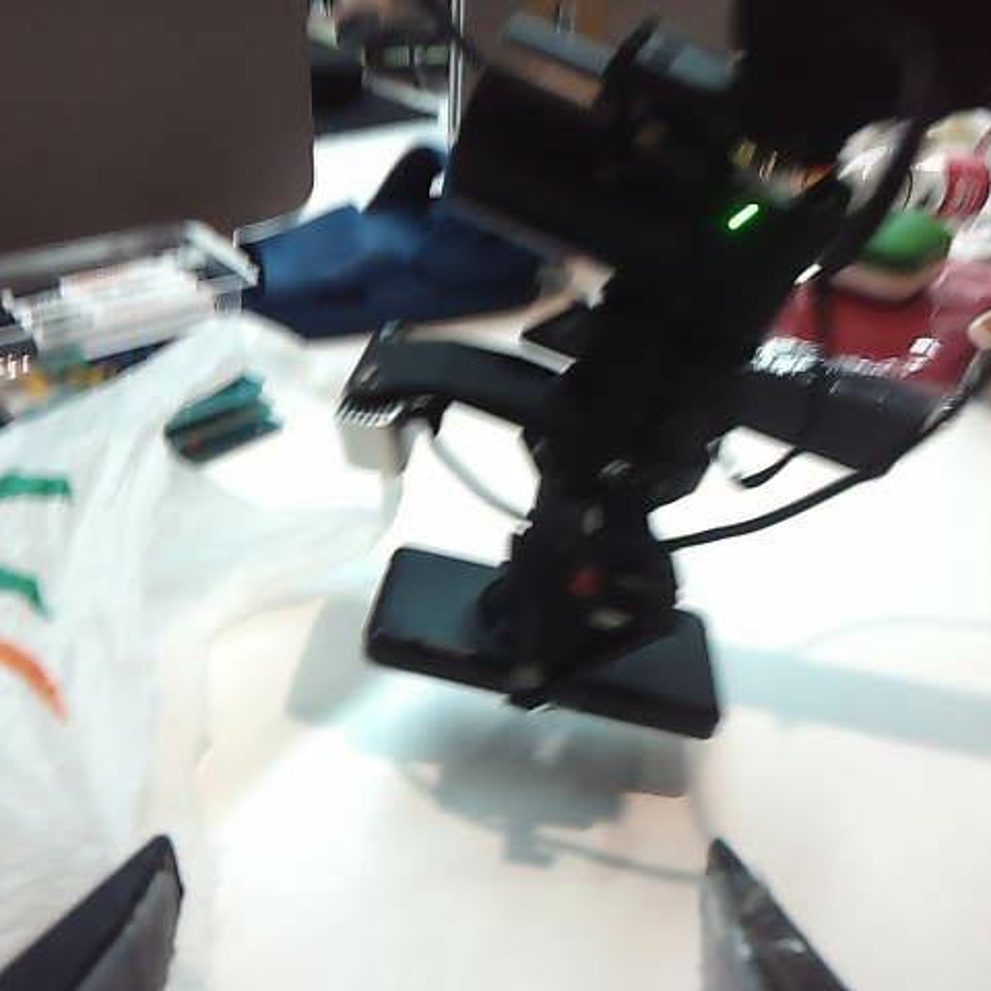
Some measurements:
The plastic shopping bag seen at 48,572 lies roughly 201 millimetres from the fingertips.
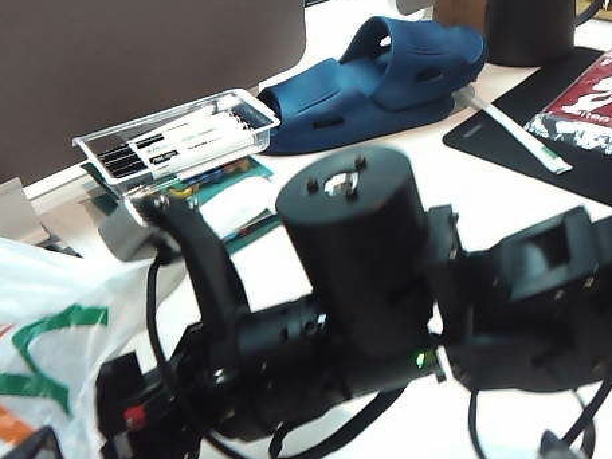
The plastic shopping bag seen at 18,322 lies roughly 261 millimetres from the fingertips.
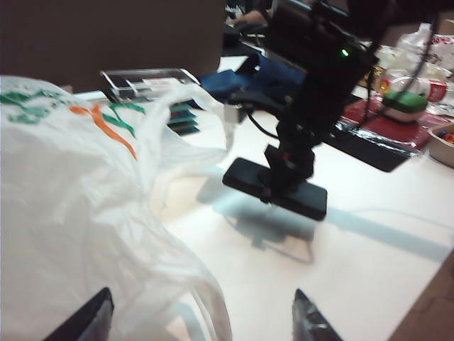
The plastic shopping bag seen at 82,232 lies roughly 178 millimetres from the fingertips.
